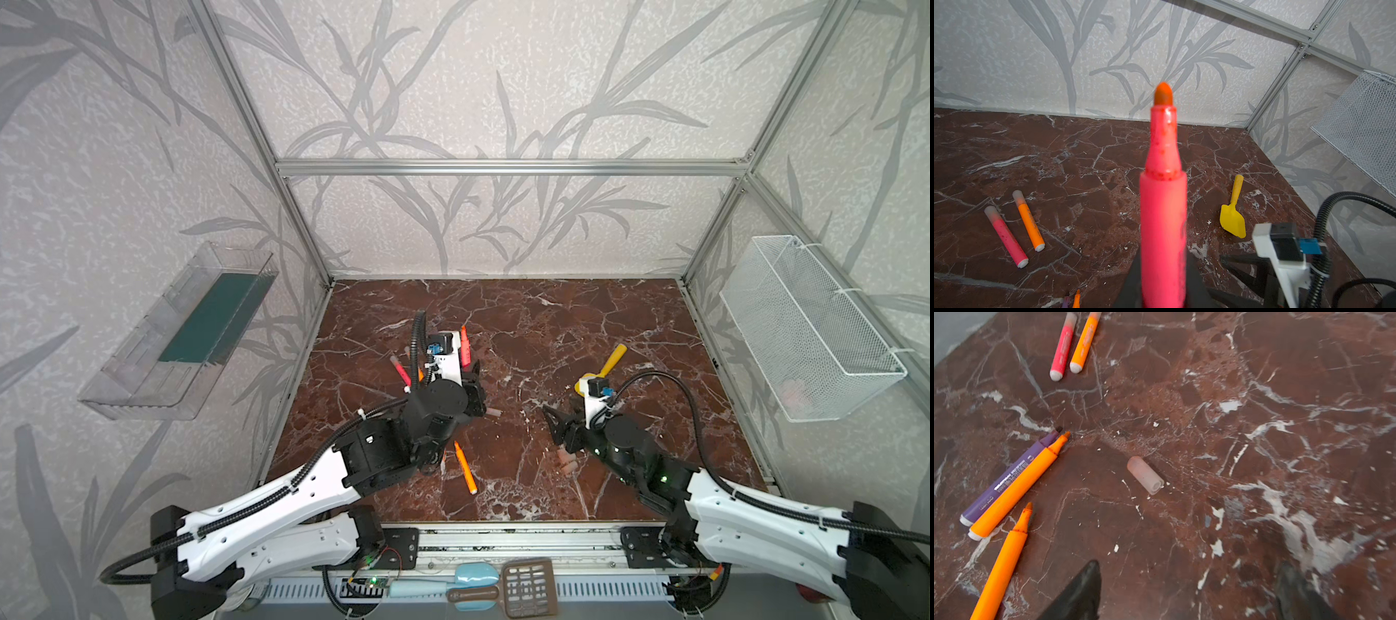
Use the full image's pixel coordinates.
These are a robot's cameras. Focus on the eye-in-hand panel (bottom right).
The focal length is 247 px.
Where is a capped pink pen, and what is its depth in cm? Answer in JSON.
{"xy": [1062, 348], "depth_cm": 35.7}
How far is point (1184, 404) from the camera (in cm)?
26.2
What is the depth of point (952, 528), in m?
0.256
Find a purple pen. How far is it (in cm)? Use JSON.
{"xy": [1006, 481], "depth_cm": 25.3}
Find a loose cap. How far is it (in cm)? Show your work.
Position in the image: (1145, 474)
Opposite edges: (1129, 458), (1159, 489)
Apparent size = √((1159 - 1129)² + (489 - 458)²) = 43 px
Real size ≈ 3.9 cm
Distance from the camera = focal length × real size / apparent size = 247 × 3.9 / 43 = 22.4 cm
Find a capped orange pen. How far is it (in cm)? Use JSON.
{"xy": [1086, 336], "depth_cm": 35.5}
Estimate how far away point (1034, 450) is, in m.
0.264
